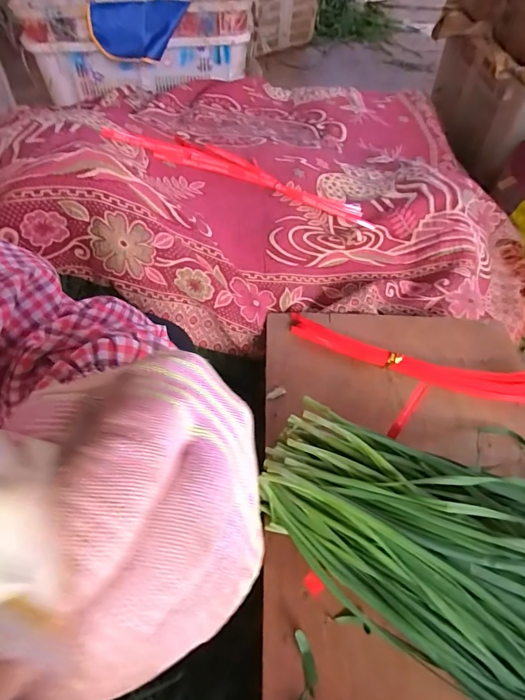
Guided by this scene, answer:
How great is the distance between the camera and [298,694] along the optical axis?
40.2 centimetres

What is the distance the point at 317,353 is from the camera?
627 mm

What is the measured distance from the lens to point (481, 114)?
1.338 metres

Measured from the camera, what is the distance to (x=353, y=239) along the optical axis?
0.751 meters

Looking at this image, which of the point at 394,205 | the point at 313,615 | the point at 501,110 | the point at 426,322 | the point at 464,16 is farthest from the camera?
the point at 464,16

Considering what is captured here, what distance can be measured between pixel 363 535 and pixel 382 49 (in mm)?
2251

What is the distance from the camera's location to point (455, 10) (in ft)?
4.531

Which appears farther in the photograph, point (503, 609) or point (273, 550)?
point (273, 550)

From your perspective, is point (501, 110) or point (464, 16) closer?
point (501, 110)

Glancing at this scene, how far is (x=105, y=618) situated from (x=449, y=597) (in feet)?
1.302

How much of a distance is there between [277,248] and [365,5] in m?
2.155

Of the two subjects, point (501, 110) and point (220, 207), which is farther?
point (501, 110)

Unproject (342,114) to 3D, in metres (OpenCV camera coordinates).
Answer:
(0.216, -0.642, 1.134)

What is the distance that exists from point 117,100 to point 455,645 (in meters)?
1.430

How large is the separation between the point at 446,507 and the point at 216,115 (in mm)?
1083

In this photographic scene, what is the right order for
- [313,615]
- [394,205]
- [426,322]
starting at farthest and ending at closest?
[394,205]
[426,322]
[313,615]

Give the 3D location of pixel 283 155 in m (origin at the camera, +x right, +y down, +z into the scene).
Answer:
(0.040, -0.373, 0.794)

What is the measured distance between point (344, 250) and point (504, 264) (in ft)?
1.734

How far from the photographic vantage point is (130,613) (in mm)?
86

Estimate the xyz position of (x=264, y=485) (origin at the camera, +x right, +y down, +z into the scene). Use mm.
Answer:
(2, 139, 442)

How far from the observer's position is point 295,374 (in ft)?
2.023

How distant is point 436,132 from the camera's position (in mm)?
1165

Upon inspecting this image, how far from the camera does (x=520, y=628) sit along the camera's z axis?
1.231 ft
